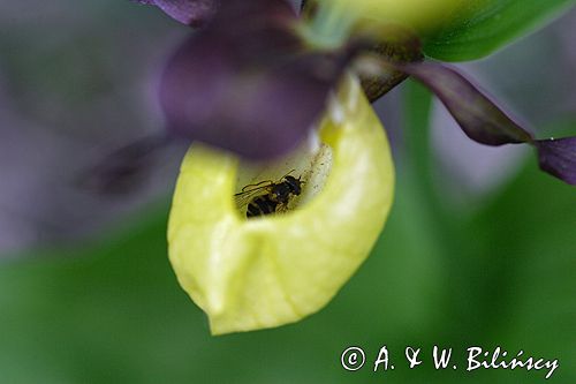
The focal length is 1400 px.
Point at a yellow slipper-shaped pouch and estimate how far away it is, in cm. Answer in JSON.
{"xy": [290, 238], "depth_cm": 16.0}
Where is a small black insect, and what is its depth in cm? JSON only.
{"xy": [268, 196], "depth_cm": 17.3}
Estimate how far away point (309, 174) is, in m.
0.18
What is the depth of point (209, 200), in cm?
16.4
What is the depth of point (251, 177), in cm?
17.5
